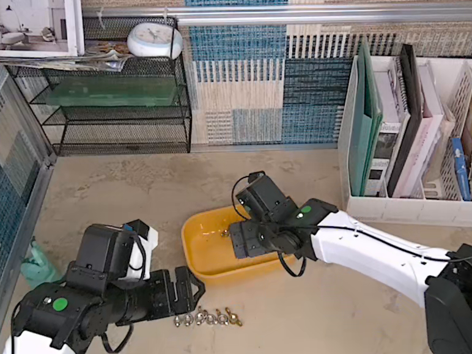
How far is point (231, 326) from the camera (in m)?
0.920
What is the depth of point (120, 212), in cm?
111.0
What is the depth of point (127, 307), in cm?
60.7
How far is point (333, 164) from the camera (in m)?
1.213
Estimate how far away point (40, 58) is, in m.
0.809
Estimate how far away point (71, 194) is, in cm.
114.5
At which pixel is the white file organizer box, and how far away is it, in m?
(428, 136), 0.958 m
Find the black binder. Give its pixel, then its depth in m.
(406, 52), 0.972 m
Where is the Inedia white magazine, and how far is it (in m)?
(27, 0), 0.800 m
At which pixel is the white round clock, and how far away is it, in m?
(144, 38), 0.918 m
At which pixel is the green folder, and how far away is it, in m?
(367, 126), 0.856 m
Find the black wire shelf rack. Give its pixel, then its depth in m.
(78, 100), 0.951 m
